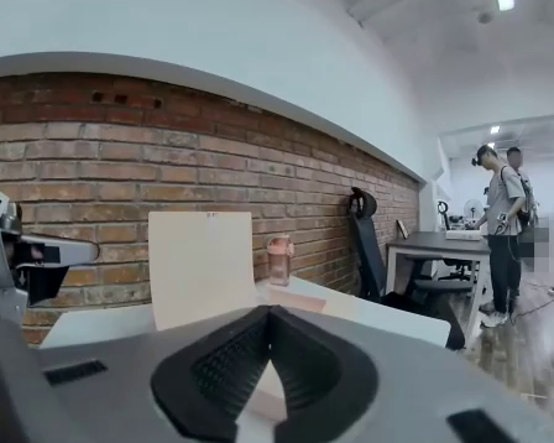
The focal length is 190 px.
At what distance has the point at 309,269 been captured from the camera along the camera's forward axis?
89.3cm

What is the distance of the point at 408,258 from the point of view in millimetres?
1090

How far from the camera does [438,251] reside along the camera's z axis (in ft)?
3.70

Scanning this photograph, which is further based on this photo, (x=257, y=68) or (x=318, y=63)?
(x=318, y=63)

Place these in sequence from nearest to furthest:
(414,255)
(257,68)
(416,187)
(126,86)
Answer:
(126,86) → (257,68) → (414,255) → (416,187)

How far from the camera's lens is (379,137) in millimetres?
1103

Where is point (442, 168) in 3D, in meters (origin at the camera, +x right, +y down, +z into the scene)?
(2.370, -0.731, 2.110)

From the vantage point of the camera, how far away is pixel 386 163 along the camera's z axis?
1.52 meters

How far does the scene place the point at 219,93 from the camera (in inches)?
21.40

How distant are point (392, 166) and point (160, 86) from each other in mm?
1836

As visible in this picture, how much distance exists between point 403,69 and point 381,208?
7.851 feet

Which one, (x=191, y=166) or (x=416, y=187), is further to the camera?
(x=416, y=187)

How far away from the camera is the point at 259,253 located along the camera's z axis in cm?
71.3

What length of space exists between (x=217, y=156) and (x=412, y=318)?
0.75 meters

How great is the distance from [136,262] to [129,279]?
0.05m

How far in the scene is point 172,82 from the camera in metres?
0.45

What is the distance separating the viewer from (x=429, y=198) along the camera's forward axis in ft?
7.35

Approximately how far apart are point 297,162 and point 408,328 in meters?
0.74

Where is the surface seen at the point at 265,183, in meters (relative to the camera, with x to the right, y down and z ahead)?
(-0.046, -0.150, 0.729)

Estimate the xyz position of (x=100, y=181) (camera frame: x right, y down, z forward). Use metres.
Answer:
(-0.488, -0.108, 0.391)

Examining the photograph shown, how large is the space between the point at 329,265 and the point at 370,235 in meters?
0.29

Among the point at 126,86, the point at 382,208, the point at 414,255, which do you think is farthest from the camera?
the point at 382,208

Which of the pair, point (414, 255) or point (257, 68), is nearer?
point (257, 68)
